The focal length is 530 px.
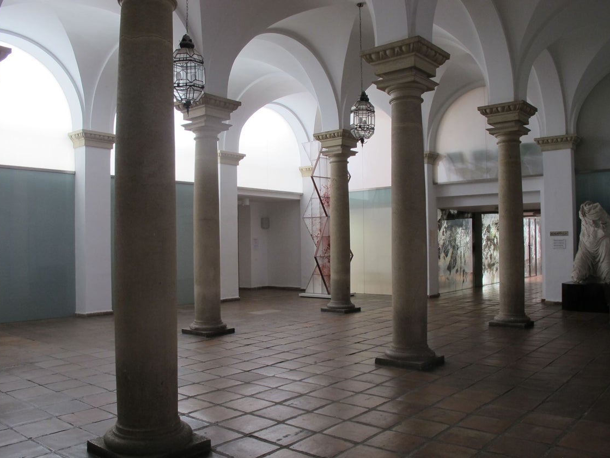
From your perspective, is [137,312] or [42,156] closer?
[137,312]

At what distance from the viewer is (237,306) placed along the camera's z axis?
14.1m

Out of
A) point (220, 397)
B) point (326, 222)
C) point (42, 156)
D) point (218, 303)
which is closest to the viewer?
point (220, 397)

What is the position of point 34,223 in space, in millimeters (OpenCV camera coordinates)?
(-6203, -131, 12204)

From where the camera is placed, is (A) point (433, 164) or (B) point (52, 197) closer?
(B) point (52, 197)

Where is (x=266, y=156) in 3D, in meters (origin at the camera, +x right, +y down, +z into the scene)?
(-1.33, -2.49, 18.46)

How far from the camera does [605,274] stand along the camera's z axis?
12.3 metres

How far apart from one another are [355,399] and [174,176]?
2972 millimetres

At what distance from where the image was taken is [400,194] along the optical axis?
22.9 feet

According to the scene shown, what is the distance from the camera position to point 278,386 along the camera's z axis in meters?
6.08

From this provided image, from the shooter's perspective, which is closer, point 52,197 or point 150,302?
point 150,302

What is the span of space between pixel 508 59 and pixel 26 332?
34.7ft

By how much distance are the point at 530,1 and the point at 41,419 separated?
986cm

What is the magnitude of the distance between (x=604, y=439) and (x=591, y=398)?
1257 millimetres

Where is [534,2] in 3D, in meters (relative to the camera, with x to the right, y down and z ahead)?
(4.09, -4.03, 9.56)

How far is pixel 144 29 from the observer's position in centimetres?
406

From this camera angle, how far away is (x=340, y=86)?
12.6m

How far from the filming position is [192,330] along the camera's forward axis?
950 cm

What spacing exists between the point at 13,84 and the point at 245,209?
9.28 m

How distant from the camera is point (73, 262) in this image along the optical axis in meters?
12.8

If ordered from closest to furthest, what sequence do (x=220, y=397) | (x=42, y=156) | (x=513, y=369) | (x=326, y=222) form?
(x=220, y=397) → (x=513, y=369) → (x=42, y=156) → (x=326, y=222)

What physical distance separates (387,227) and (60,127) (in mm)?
10028

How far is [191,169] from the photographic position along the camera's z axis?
15574 millimetres
